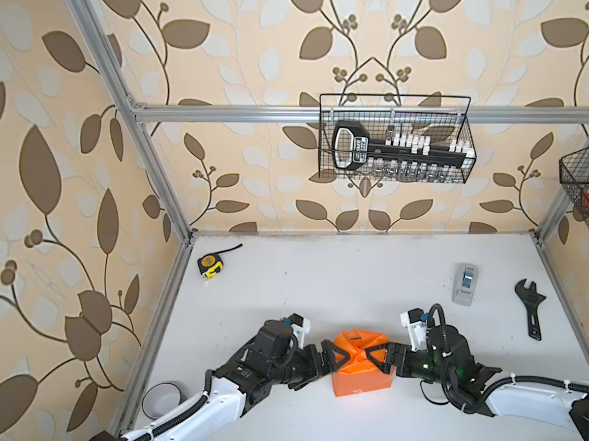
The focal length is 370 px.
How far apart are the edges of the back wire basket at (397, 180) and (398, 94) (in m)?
0.217
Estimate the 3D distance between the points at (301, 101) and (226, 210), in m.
0.443
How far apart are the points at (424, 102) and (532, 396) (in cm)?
71.1
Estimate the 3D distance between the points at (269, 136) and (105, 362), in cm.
68.4
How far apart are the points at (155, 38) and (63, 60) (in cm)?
19.1
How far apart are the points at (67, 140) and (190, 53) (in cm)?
32.1
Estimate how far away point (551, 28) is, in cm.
79.5
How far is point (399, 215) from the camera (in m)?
1.211
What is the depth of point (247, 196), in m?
1.148
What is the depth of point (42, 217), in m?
0.691
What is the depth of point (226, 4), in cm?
77.2
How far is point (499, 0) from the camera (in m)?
0.764
